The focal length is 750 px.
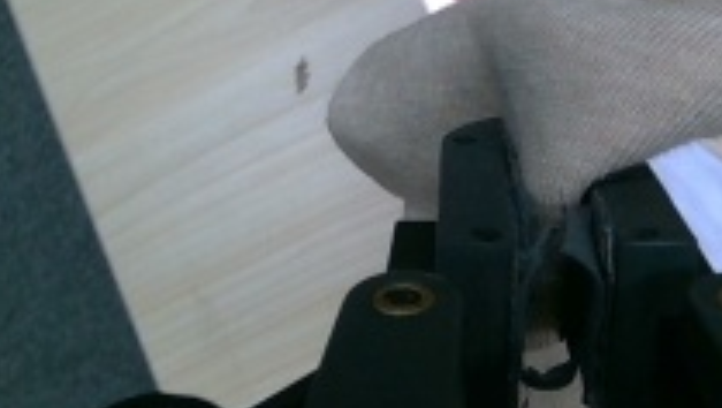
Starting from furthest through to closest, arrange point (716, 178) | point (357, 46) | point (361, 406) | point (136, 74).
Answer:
1. point (136, 74)
2. point (357, 46)
3. point (716, 178)
4. point (361, 406)

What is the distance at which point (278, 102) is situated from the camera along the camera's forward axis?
1.104 feet

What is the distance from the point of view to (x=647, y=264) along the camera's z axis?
0.252 feet

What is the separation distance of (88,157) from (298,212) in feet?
0.337

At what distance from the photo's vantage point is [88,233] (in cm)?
107.8

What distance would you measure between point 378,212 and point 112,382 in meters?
0.829

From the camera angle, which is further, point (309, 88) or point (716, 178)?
point (309, 88)

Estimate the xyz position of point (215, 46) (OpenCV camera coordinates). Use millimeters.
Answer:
(-64, -71, 347)

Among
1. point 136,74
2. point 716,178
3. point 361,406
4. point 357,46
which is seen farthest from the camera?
point 136,74

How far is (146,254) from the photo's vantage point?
1.132 ft

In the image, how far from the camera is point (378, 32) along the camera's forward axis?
1.077 ft

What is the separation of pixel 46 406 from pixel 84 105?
32.35 inches

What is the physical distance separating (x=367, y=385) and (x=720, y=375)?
0.030 metres

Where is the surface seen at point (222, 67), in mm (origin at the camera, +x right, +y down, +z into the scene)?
(-61, -62, 345)

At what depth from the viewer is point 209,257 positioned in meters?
0.338

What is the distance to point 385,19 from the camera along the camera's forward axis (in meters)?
0.328

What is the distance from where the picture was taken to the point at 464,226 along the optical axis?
3.29 inches

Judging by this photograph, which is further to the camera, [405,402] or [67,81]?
[67,81]

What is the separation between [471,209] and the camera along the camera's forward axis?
87 mm

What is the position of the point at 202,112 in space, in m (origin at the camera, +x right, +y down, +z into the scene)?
(-0.069, -0.041, 0.345)

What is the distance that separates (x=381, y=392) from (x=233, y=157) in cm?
28.6

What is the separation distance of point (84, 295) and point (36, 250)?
96 millimetres

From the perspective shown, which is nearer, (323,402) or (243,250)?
(323,402)
